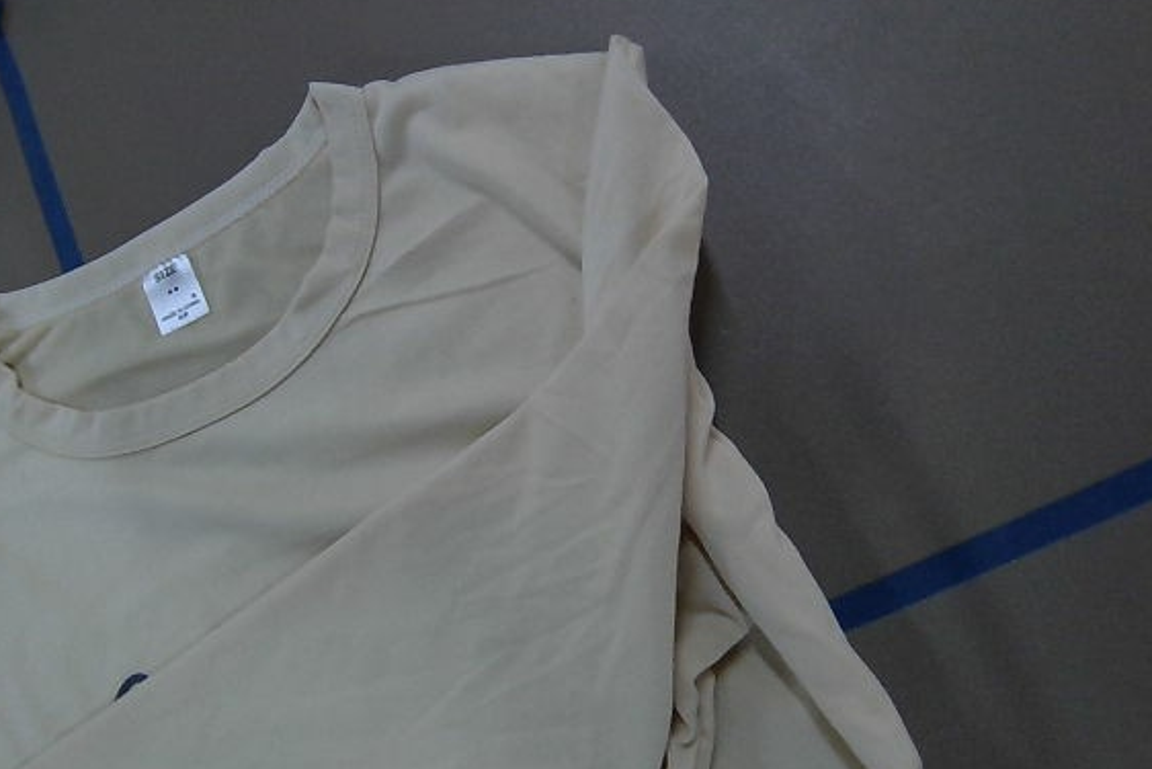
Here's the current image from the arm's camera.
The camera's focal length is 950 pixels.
Width-wise, the neck label comes in at 0.02 metres.
